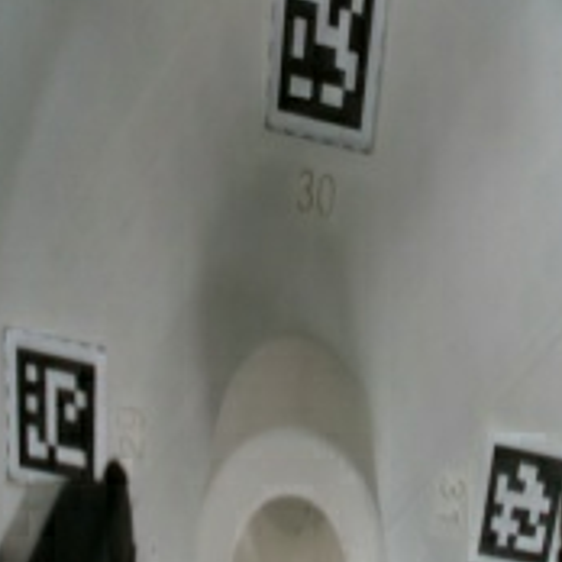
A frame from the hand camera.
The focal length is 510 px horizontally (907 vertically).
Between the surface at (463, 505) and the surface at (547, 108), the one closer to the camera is the surface at (547, 108).
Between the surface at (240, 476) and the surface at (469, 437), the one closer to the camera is the surface at (240, 476).
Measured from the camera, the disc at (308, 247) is 0.126 metres away.
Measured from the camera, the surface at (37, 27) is 0.119 metres away.
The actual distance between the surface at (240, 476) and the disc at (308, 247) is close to 0.036 metres.
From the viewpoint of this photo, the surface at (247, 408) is 0.117 metres away.
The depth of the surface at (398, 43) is 0.114 metres.
